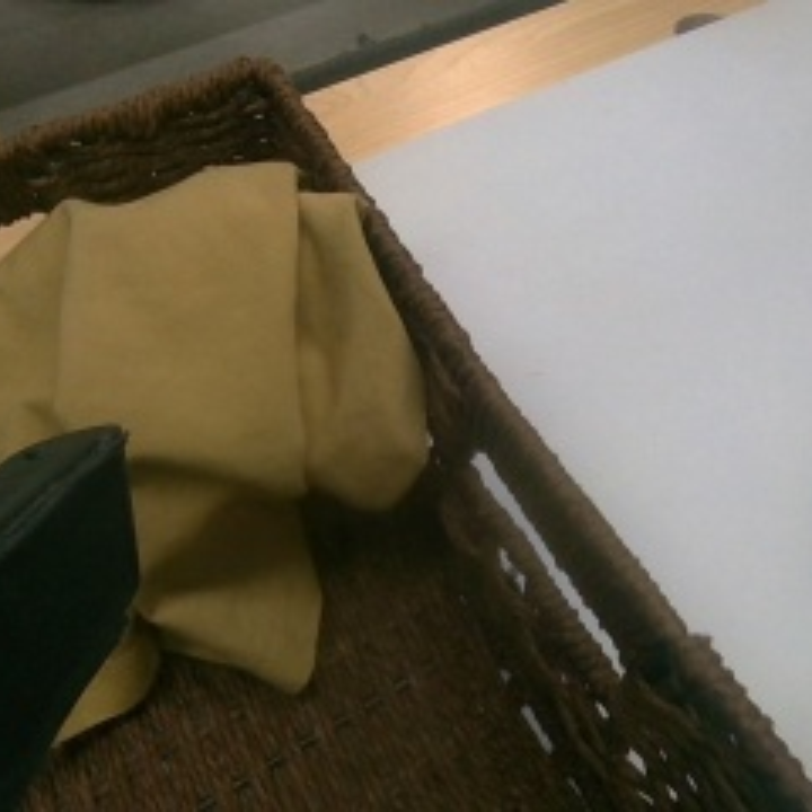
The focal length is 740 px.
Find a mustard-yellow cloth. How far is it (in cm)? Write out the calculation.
Pixel: (181, 316)
Opposite edges: (83, 204), (257, 673)
Apparent size = √((257 - 83)² + (673 - 204)²) = 500 px
True size ≈ 15.8 cm
Distance = focal length · true size / apparent size = 740 · 15.8 / 500 = 23.4 cm
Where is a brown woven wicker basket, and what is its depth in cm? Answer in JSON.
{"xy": [478, 705], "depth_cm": 25.3}
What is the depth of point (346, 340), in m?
0.214
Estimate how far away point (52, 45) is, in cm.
153.0
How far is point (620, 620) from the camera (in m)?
0.174
